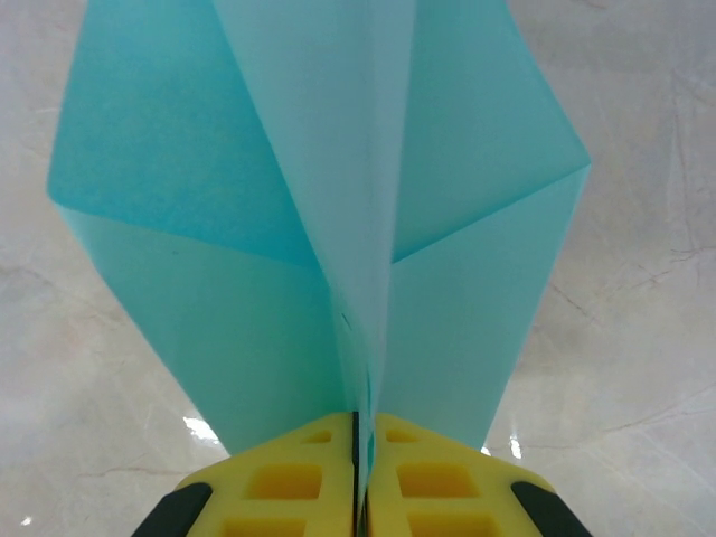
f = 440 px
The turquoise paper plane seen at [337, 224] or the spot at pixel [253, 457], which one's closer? Going with the spot at pixel [253, 457].
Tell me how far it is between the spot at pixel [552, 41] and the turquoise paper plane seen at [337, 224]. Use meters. Close to 0.054 m.
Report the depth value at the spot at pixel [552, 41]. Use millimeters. 82 mm or so.
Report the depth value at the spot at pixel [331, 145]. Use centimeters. About 8.8 cm.
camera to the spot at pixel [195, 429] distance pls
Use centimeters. The spot at pixel [195, 429] sits about 11.1 cm away.
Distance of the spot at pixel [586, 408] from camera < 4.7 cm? No
